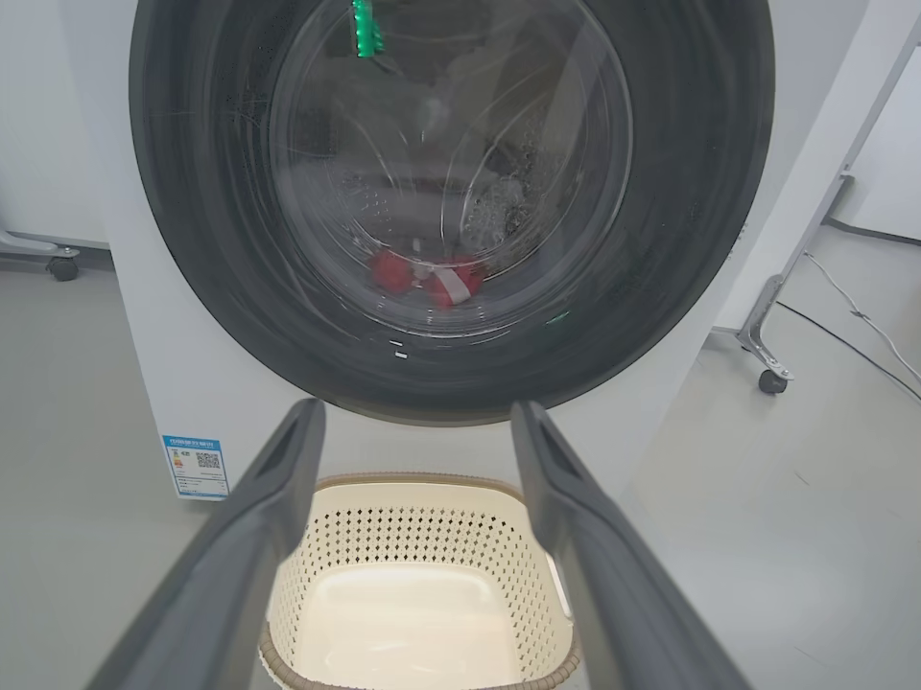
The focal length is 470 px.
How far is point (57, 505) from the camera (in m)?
0.546
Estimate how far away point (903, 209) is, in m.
2.342
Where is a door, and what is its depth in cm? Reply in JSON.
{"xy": [197, 239], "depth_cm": 35.3}
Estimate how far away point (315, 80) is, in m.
0.350
